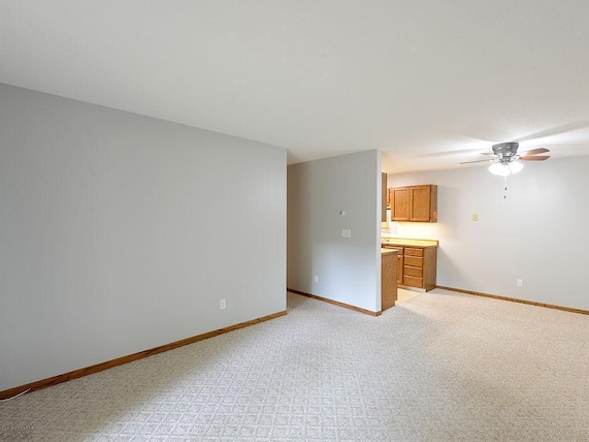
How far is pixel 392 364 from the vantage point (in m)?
2.80

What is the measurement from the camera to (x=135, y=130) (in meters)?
2.88

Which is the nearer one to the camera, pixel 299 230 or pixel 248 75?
pixel 248 75

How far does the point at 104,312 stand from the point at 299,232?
3.20m

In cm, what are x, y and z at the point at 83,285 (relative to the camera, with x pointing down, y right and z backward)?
(57, -187, -261)

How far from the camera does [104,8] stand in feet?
4.59

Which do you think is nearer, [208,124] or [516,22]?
[516,22]

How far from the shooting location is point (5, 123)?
227cm

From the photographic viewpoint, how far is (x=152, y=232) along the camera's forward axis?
9.83 ft

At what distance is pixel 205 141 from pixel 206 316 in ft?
6.66

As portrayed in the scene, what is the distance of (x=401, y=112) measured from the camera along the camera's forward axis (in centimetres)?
262

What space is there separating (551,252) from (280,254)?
14.1 feet

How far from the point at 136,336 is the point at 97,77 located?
2.32m

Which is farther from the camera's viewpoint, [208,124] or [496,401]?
[208,124]

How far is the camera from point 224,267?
3.55 m

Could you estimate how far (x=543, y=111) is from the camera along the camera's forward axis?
8.14ft

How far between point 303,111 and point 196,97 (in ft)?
3.05

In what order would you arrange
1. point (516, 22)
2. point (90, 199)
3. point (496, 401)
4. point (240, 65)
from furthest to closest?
point (90, 199), point (496, 401), point (240, 65), point (516, 22)

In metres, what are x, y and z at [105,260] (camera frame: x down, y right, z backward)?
(0.37, -1.75, -2.73)

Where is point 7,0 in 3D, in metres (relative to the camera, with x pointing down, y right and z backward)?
(-1.01, -1.31, -1.36)

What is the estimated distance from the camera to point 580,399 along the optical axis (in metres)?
2.22

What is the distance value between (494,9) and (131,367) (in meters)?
3.70

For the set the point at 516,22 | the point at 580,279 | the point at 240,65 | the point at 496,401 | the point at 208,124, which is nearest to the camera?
the point at 516,22
